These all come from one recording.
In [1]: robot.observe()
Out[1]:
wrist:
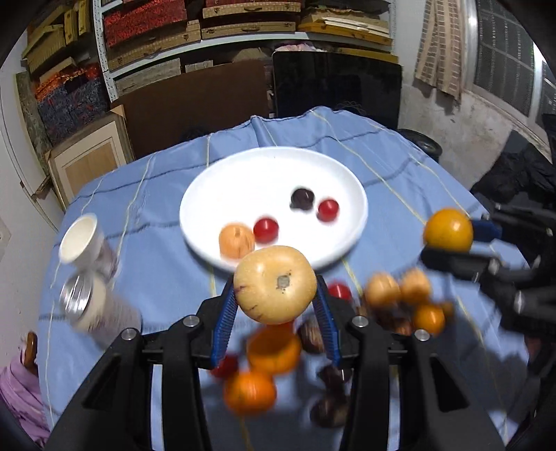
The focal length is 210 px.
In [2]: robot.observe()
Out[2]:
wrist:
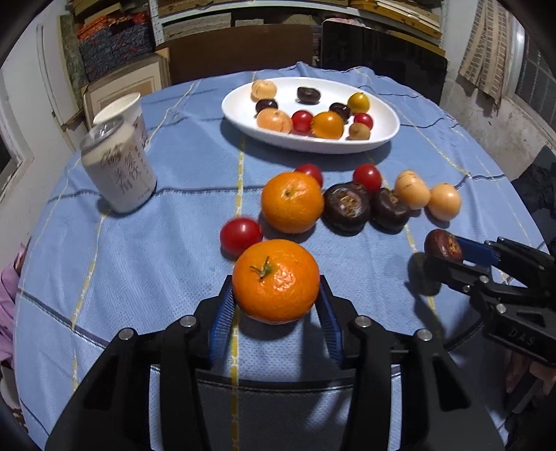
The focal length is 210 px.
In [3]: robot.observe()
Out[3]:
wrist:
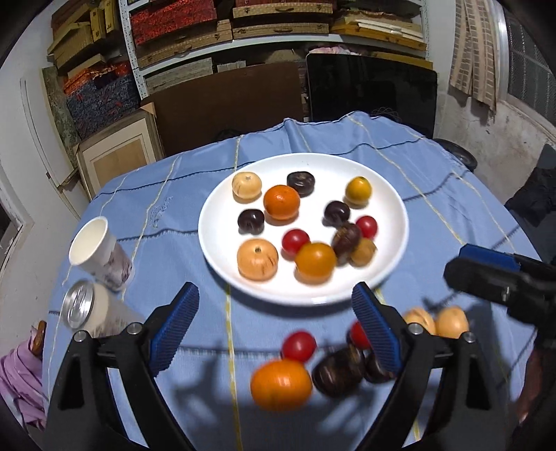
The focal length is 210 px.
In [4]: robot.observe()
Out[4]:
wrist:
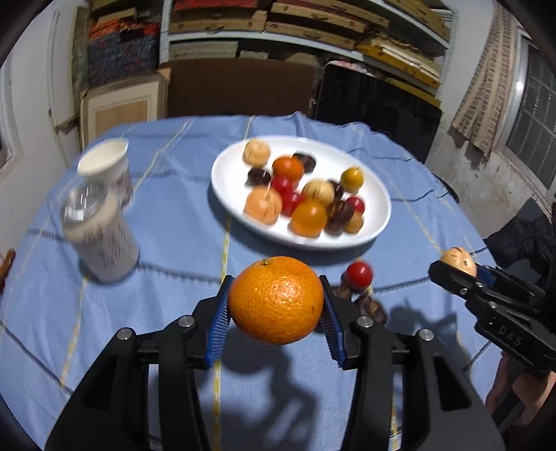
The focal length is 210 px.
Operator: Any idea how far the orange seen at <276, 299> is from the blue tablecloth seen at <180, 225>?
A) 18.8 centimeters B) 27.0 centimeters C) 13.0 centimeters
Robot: A
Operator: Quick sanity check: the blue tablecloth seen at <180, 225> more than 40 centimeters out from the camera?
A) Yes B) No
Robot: B
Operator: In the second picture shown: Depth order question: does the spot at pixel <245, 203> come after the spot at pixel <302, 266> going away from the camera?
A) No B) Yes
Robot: B
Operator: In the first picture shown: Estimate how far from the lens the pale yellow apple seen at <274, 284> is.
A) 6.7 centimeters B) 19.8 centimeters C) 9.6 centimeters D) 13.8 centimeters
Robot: C
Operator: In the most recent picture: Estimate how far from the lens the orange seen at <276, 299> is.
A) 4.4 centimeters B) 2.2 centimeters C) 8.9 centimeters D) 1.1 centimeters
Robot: C
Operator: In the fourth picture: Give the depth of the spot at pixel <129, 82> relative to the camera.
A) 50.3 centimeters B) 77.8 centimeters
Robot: B
